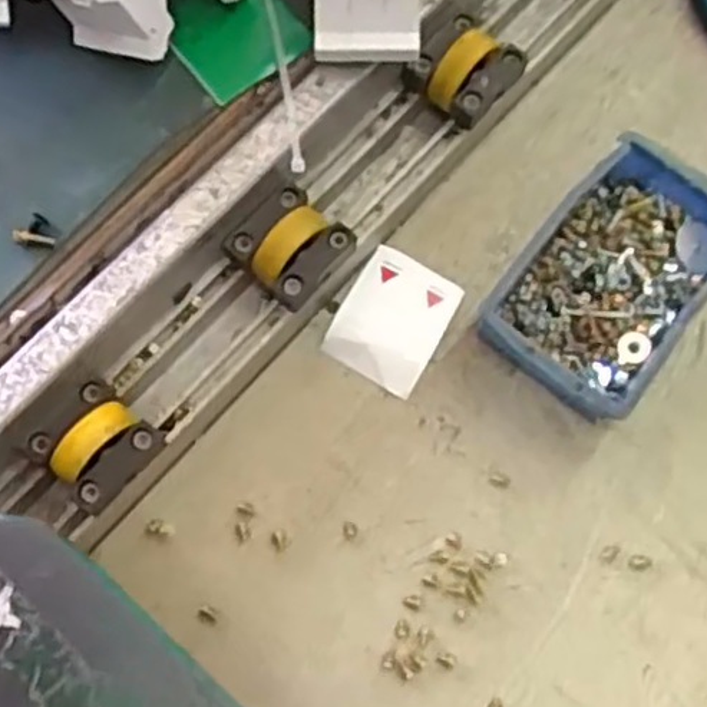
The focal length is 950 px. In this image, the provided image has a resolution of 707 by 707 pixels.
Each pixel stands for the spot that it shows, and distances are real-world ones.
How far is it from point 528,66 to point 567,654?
0.331m

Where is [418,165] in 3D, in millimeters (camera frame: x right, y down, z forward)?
(37, -109, 547)

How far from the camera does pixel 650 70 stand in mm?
596

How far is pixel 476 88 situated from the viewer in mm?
533

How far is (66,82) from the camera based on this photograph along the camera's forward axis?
510mm

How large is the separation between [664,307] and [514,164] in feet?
0.415

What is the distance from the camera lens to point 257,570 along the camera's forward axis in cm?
50.8

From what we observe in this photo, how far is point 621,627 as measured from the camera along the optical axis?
50.3cm

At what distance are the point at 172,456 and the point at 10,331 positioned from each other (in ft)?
0.366

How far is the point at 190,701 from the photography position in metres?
0.410

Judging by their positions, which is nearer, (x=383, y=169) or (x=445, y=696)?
(x=445, y=696)

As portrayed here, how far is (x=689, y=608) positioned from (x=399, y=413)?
186 mm

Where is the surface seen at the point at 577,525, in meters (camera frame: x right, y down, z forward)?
(0.122, 0.094, 0.518)

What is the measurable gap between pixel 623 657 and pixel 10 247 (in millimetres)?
382

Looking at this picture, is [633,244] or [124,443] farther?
[633,244]

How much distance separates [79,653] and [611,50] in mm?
466

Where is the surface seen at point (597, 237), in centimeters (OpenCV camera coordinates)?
(13.9, -6.6, 54.0)

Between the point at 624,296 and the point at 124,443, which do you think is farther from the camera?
the point at 624,296

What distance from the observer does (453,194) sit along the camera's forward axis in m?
0.565

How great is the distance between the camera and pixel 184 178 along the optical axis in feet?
1.610

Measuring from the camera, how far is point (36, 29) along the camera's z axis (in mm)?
510
